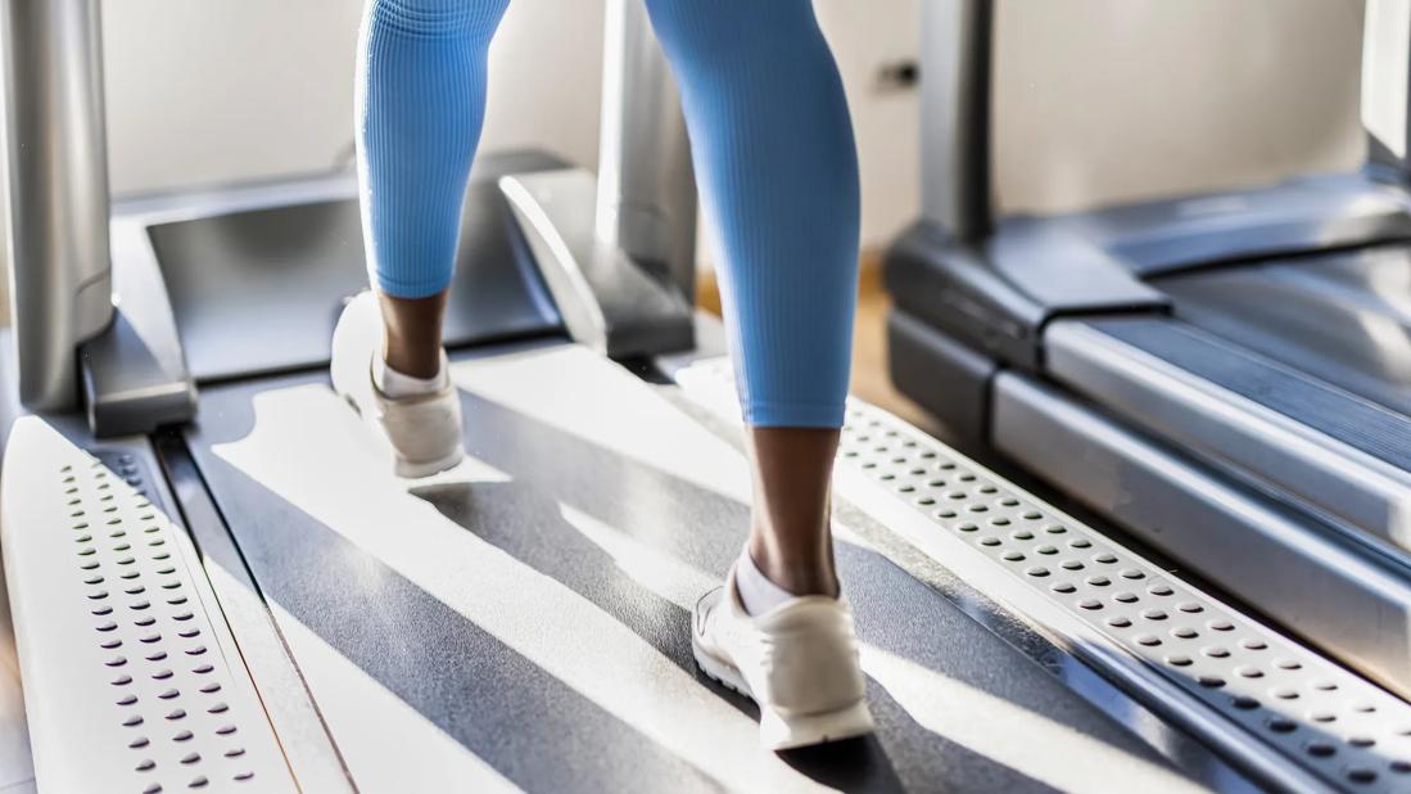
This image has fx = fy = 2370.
> The rubber outsole at pixel 786,722: less than 0.88 m from camera? Write 1 for yes and 0 for no.
0
> Tell me which of point 736,177 and the white sneaker at pixel 388,415 is more distant from the lens.
The white sneaker at pixel 388,415.
> Compare the depth of point 249,424 and point 58,679; which is closer to the camera?
Point 58,679.
> Are the camera and point 12,28 separated by more than 1.9 m? Write 1 for yes and 0 for no.
1
> How far from the rubber outsole at pixel 786,722 is the white sneaker at pixel 388,415?
Around 0.65 m.
> Taking depth into account, what's the distance between point 12,28 and point 736,177?
Around 1.02 m.
